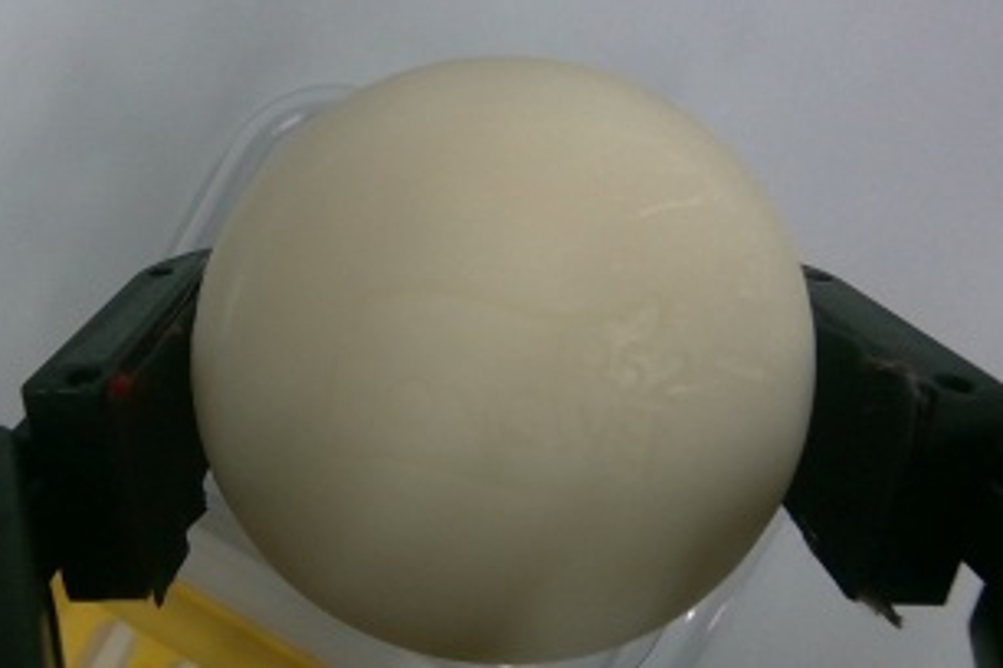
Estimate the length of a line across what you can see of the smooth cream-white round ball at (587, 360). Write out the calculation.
True size ≈ 6.5 cm
Endpoints: (195, 360), (811, 360)
Apparent size = 811 − 195 = 616 px
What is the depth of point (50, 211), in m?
0.16
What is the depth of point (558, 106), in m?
0.07
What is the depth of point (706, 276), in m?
0.07
